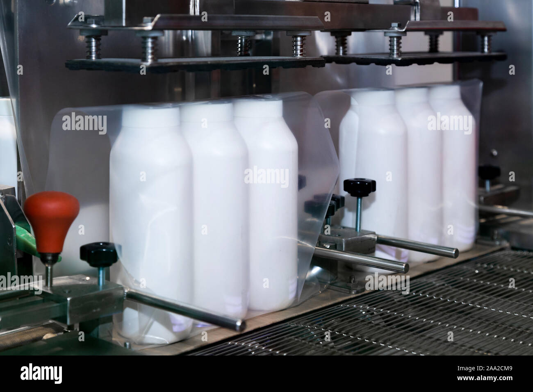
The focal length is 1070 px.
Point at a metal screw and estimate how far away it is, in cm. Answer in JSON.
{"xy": [93, 36], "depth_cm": 105.3}
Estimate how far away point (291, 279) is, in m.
1.122
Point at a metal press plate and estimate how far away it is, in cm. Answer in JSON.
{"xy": [195, 64], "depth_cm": 101.7}
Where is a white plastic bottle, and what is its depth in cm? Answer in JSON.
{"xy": [152, 219], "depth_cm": 100.6}
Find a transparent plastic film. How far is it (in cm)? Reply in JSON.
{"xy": [197, 203], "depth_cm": 104.1}
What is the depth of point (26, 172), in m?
1.072
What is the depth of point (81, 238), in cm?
106.4
